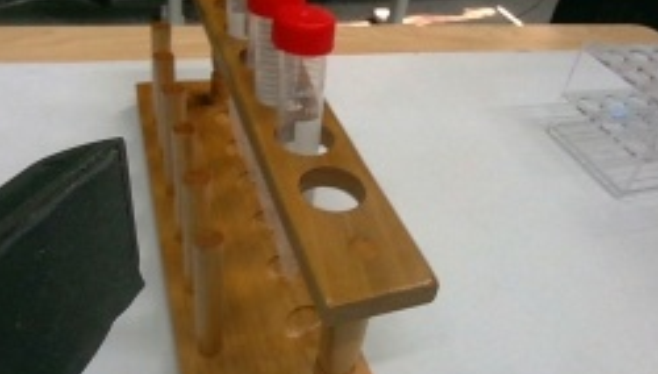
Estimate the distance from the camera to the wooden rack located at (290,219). About 17.9 centimetres.
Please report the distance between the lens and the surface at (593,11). About 151.3 centimetres.
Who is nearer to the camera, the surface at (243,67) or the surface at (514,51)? The nearer one is the surface at (243,67).
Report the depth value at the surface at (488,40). Depth: 57.8 centimetres.
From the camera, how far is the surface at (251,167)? I'd say 29.3 centimetres.
